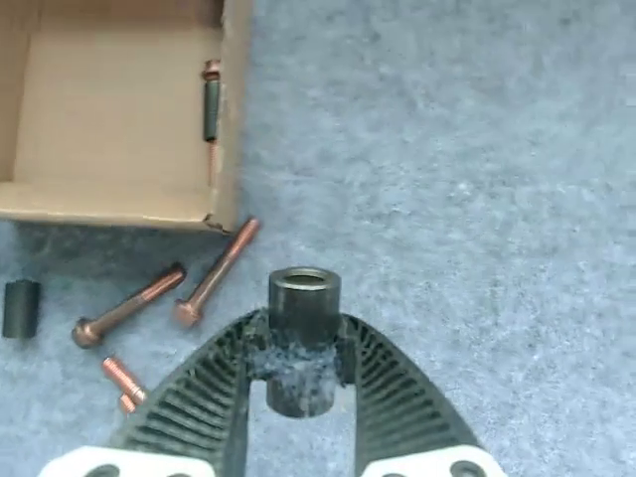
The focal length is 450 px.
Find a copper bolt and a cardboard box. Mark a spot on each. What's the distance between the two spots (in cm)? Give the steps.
Copper bolt: at (189, 310), depth ~ 26.4 cm
Cardboard box: at (102, 144), depth ~ 28.8 cm
Difference across the image ~ 12.0 cm
Depth difference = 28.8 - 26.4 = 2.4 cm
Straight-line distance = sqrt(difference across the image**2 + depth difference**2) = sqrt(12.0**2 + 2.4**2) = 12.2 cm
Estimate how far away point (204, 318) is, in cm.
27.6
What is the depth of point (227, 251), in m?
0.270
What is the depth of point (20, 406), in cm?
28.2
